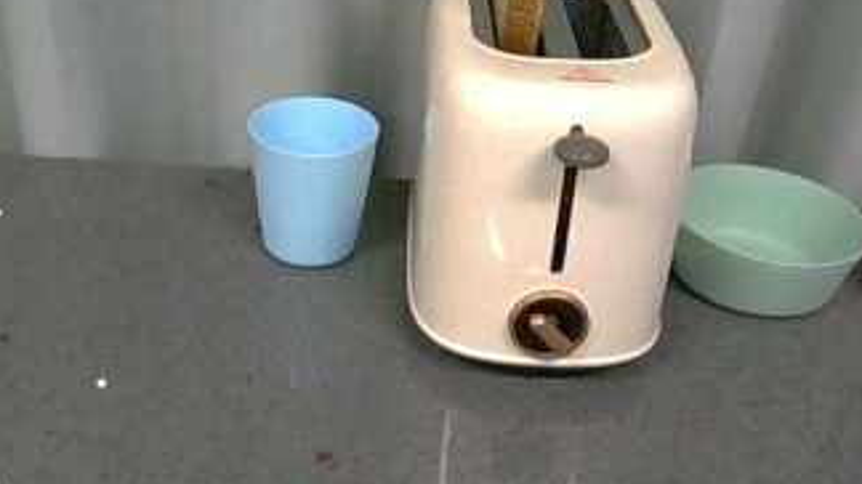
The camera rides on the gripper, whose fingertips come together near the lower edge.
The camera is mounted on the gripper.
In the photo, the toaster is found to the right of the gripper.
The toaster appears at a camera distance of 0.48 metres.
